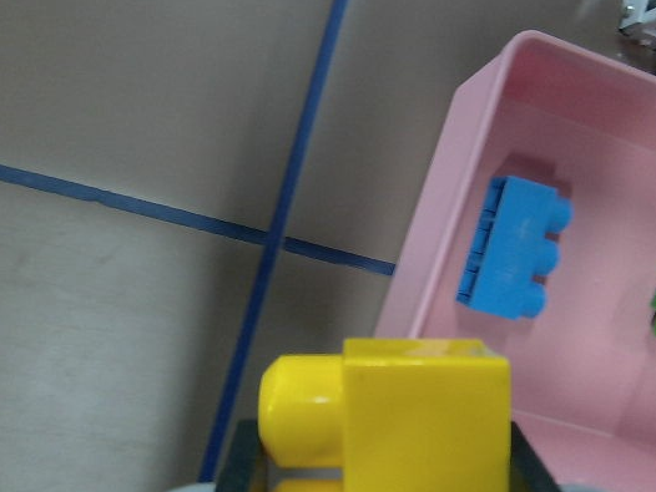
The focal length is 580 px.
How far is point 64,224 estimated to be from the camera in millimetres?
388

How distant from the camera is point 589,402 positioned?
0.450 metres

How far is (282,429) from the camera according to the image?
13.4 centimetres

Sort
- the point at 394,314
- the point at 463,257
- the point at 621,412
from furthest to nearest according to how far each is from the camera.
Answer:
1. the point at 621,412
2. the point at 463,257
3. the point at 394,314

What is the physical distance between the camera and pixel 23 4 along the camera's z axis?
371 millimetres

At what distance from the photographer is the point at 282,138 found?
1.316 feet

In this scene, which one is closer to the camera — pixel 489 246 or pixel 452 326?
pixel 489 246

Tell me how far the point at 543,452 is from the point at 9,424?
0.356 metres

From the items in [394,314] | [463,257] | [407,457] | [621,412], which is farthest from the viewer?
[621,412]

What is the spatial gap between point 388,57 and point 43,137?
239 millimetres

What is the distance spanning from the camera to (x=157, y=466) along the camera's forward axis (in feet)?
1.356

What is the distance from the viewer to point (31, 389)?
1.301 ft

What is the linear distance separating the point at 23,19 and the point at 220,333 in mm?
243

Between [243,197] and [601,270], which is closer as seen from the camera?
[243,197]

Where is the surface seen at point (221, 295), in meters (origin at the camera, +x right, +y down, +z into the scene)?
(-0.075, 0.035, 0.407)

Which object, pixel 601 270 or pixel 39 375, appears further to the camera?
pixel 601 270

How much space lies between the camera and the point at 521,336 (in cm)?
43.6

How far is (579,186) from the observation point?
0.431 meters

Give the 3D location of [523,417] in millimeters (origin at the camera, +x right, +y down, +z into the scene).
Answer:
(146, 129, 433)

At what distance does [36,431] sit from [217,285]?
157 millimetres

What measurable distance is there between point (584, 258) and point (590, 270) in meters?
0.011

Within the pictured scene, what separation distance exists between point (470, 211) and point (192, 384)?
235 millimetres

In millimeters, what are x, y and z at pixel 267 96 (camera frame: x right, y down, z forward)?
(-42, -103, 397)
